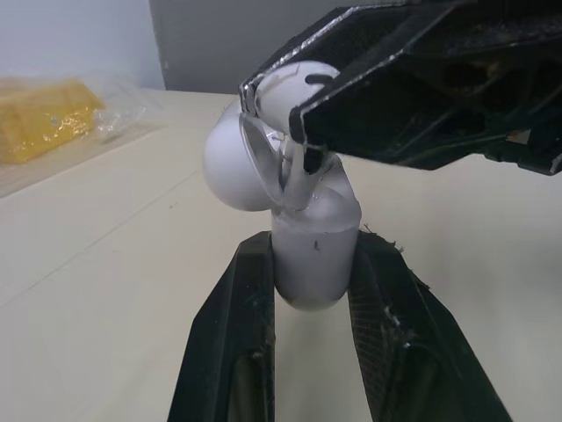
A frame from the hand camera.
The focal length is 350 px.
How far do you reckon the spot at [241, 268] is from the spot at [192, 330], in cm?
1.5 centimetres
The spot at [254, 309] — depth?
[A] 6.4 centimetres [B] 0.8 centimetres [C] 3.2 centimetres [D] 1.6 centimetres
[A] 6.4 centimetres
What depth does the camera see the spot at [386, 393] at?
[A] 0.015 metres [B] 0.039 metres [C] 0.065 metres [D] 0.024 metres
[C] 0.065 metres
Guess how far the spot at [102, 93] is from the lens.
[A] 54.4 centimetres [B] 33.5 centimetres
[A] 54.4 centimetres
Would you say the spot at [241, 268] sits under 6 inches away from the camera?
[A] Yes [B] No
[A] Yes
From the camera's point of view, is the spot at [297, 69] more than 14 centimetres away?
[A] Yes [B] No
[B] No
